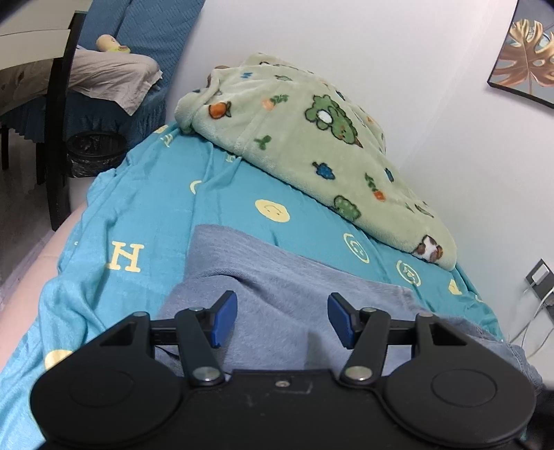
| depth at the white wall at 346,35 (centimeters) | 85.2 |
| viewer distance to the surface at 169,214 (centimeters) | 32.7 |
| further back: the heaped pale green fleece blanket at 311,138 or the turquoise sheet at 138,207 | heaped pale green fleece blanket |
| camera proximity the surface at 164,183 vs the surface at 466,96 | surface at 164,183 |
| range the heaped pale green fleece blanket at 311,138 to the surface at 164,183 (centimeters) | 36.8 |
| the surface at 275,163 camera depth (centimeters) | 54.9 |
| z offset the surface at 319,148 from the surface at 108,281 (centimeters) | 37.6 |
